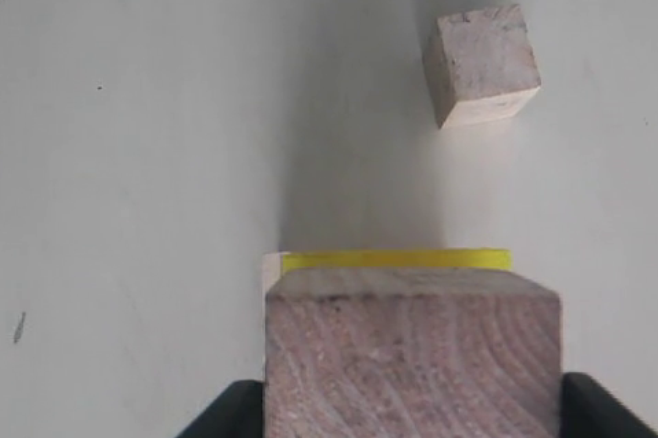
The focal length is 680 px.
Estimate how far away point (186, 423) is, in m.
0.295
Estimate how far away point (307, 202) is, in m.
0.315
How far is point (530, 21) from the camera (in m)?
0.342
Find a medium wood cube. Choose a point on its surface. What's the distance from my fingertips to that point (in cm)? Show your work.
Where the fingertips would meet: at (410, 431), depth ≈ 12.0 cm
Medium wood cube: at (478, 59), depth ≈ 29.2 cm
Forward = object depth - fingertip depth = 29.2 - 12.0 = 17.2 cm
Right of the fingertips ≈ 3.2 cm
Down from the fingertips ≈ -11.2 cm
Distance = sqrt(forward^2 + right^2 + down^2) = sqrt(17.2^2 + 3.2^2 + (-11.2)^2) = 20.8 cm
